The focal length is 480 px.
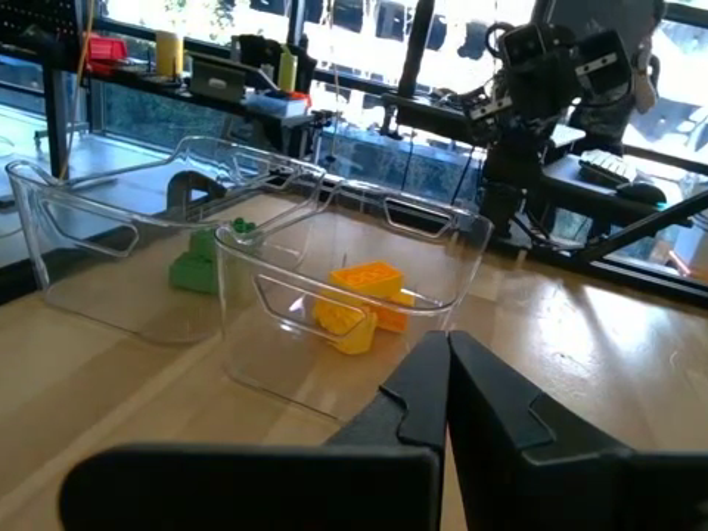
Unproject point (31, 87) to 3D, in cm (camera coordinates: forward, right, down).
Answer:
(375.7, -235.9, -131.1)

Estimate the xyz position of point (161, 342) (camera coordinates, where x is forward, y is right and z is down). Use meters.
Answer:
(0.416, -0.159, 0.065)

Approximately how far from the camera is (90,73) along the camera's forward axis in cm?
223.2

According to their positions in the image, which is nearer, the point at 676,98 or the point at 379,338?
the point at 379,338

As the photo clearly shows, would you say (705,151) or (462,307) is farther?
(705,151)

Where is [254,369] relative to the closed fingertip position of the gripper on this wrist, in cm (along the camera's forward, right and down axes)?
(29.6, -10.2, 6.6)

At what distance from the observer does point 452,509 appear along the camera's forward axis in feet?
0.98

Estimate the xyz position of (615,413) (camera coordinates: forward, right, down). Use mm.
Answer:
(400, 234, 133)

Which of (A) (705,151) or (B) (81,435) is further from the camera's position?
(A) (705,151)

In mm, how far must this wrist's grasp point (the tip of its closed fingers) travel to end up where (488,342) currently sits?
393

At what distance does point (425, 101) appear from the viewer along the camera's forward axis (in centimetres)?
124.1

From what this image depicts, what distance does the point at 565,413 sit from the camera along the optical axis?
0.06 m

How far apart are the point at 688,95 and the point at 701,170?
0.51m

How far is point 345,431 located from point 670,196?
1.25 meters

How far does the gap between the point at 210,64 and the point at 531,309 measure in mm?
1932

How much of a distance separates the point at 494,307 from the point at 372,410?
0.51 metres

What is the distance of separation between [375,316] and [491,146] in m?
0.31

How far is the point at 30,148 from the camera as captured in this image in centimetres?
358.3

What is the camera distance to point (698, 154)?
2.99 metres

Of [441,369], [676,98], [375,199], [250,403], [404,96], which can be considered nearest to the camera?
[441,369]

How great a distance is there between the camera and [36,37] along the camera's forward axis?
2.13 m

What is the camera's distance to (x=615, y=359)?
488 mm

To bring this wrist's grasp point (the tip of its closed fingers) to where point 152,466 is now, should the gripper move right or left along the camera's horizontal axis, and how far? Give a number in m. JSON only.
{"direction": "left", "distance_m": 0.036}

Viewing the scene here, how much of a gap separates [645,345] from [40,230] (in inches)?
24.66

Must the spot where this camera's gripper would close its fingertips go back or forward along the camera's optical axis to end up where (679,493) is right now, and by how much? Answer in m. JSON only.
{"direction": "back", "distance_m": 0.075}

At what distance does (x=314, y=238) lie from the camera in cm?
65.0

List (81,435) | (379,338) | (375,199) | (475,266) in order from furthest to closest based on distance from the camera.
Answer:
(375,199), (475,266), (379,338), (81,435)
